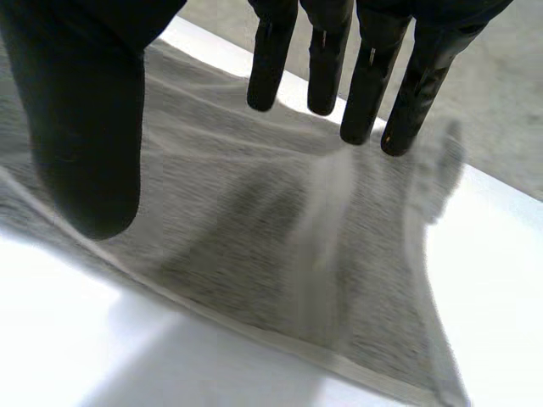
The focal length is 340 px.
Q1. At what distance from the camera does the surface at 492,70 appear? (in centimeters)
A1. 52.9

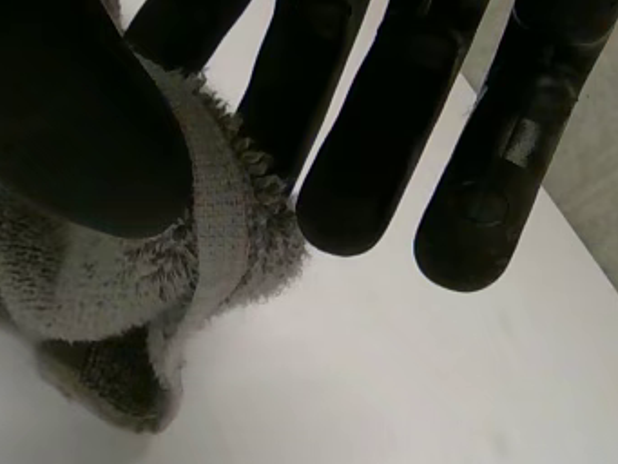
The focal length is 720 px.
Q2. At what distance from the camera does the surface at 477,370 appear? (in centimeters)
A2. 47.3

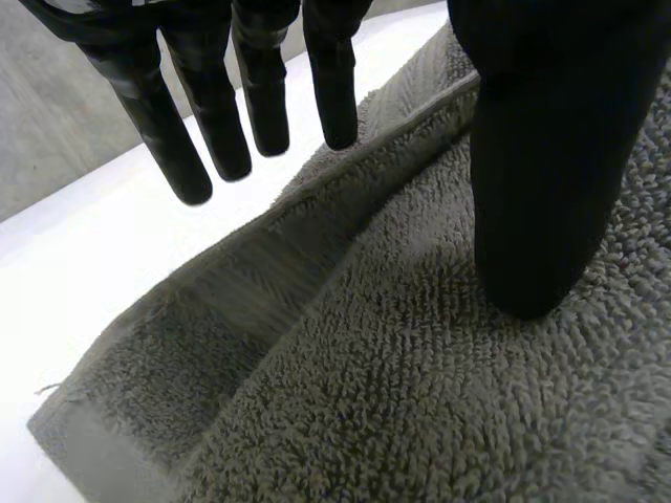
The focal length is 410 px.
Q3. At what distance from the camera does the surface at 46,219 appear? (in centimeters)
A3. 47.3

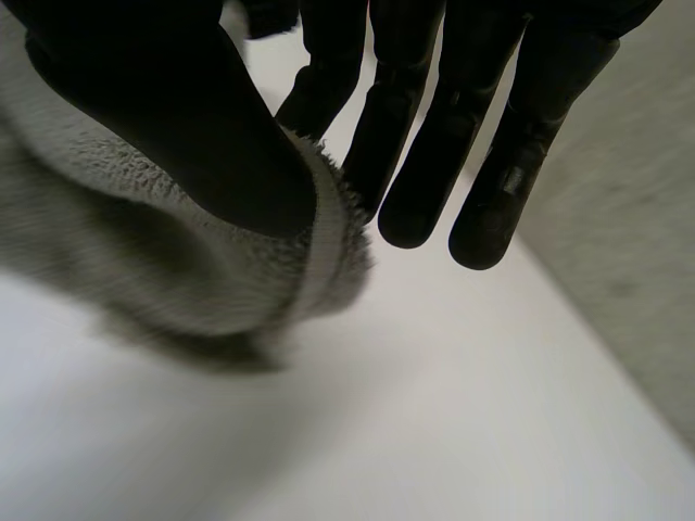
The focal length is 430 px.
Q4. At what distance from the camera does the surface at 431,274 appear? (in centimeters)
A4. 44.5

